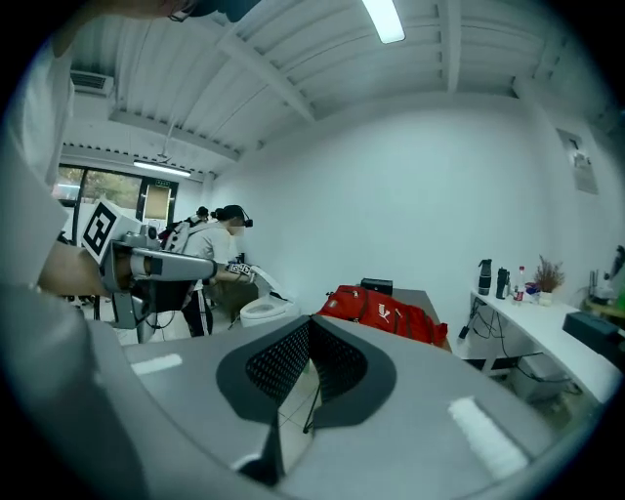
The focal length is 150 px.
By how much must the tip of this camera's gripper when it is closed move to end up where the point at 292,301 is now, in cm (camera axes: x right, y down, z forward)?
(-21.3, 51.7, 140.1)

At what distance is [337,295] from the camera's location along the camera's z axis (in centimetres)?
61.6

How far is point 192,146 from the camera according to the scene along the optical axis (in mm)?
1908

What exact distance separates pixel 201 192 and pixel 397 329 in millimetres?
4739

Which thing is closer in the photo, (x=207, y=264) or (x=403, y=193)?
(x=207, y=264)

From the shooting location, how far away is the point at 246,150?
2422mm

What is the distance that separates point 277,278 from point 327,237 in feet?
2.84

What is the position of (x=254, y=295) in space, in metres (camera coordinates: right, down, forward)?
(-0.857, 0.698, 2.017)

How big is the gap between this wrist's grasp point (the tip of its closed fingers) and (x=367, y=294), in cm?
56.9

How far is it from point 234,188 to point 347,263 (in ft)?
8.28

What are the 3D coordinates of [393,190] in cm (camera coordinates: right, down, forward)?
(69.7, -49.6, 115.4)

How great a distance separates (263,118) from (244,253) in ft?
6.90

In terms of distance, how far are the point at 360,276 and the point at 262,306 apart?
98.9 centimetres

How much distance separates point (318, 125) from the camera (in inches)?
61.65

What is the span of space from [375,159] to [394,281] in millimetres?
1132

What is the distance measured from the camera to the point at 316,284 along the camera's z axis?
1.54m

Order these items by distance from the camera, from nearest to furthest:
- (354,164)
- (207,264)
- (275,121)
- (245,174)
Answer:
(207,264)
(354,164)
(275,121)
(245,174)

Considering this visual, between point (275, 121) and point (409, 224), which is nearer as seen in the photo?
point (409, 224)

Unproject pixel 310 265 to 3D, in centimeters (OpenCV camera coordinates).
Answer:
(-3.4, 19.1, 159.4)

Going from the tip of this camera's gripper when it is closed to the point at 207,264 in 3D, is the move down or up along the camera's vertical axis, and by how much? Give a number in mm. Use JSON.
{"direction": "up", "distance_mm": 33}

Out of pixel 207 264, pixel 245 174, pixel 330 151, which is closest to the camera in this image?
pixel 207 264

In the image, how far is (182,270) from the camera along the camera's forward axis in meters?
0.14

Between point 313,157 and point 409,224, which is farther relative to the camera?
point 313,157

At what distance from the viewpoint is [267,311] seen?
1266mm

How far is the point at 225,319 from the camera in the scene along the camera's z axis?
1.79 m

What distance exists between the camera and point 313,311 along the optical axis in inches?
60.86

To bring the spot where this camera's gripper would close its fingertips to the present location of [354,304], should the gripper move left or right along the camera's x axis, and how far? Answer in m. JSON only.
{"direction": "right", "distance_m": 0.171}
